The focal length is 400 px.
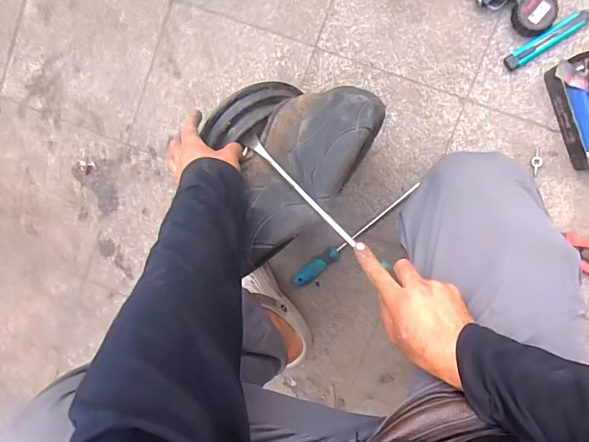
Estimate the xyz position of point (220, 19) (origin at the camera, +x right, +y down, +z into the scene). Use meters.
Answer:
(-0.141, -0.389, 0.776)

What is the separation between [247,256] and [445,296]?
0.809 ft

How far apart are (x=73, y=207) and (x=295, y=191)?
0.579 m

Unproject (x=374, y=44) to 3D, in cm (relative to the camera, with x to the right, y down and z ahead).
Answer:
(15.1, -33.3, 73.8)

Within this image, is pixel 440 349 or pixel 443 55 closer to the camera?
pixel 440 349

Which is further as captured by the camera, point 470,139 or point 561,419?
point 470,139

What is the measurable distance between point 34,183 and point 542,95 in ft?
3.375

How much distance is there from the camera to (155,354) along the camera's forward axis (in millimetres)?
276

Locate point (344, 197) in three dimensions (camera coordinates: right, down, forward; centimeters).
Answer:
(9.8, -4.6, 76.1)

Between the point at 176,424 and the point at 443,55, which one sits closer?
the point at 176,424

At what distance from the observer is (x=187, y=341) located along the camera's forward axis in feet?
0.964

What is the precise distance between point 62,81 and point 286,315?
2.181 feet

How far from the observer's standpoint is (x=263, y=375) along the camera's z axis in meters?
0.602

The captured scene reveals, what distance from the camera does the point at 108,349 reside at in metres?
0.284

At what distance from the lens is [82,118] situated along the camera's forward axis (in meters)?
0.846

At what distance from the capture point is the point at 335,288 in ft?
2.551

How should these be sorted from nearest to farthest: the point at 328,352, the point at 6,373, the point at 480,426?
the point at 480,426 → the point at 328,352 → the point at 6,373

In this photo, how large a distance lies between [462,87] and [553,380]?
21.98 inches

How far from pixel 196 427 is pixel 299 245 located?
56.6 cm

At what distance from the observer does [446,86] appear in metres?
0.722

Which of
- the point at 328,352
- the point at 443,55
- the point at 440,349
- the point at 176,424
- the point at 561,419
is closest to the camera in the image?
the point at 176,424

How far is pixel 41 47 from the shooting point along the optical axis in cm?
85.1

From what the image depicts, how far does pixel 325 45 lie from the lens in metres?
0.753
